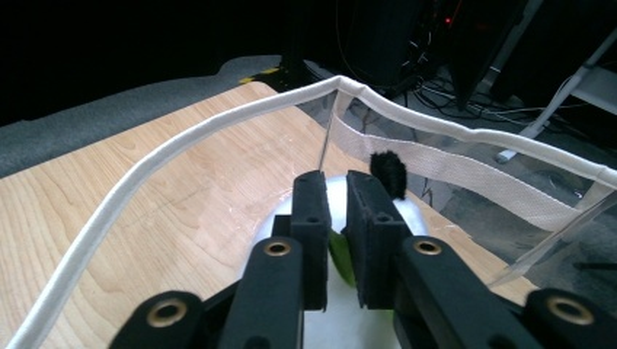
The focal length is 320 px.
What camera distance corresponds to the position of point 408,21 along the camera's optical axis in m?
1.306

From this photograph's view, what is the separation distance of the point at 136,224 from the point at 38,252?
93 millimetres

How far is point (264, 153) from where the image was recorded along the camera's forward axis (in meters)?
0.451

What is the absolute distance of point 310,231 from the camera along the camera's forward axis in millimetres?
78

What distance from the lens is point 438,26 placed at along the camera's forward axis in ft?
5.472

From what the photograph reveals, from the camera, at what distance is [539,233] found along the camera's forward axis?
0.237m

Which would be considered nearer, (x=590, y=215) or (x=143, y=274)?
(x=590, y=215)

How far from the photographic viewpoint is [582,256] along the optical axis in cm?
114.3

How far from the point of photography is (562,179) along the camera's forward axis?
207 mm

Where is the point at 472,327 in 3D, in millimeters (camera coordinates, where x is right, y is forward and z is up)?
(26, 50, -24)

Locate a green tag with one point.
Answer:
(339,256)

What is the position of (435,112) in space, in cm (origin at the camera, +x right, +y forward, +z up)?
(66.0, 162.8, 31.9)

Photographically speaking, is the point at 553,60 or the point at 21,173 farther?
the point at 553,60

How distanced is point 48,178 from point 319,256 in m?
0.445

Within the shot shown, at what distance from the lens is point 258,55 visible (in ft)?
5.268

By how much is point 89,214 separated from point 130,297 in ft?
0.395

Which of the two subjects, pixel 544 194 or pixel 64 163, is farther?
pixel 64 163

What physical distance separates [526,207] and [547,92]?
1.802 metres
